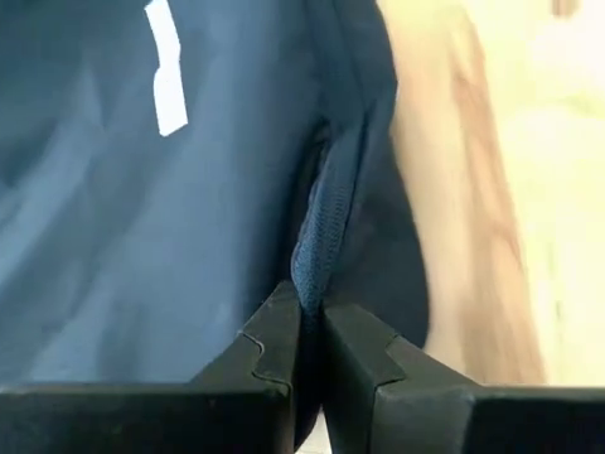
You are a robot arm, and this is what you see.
What's the distance from my viewpoint to point [465, 252]?
Answer:
approx. 8.0 inches
How far away from the viewer does point [504, 309] sit?
Answer:
approx. 7.6 inches
Between point [538, 370] and point [507, 40], how much farther out is the latter?
Answer:
approx. 1.5 inches
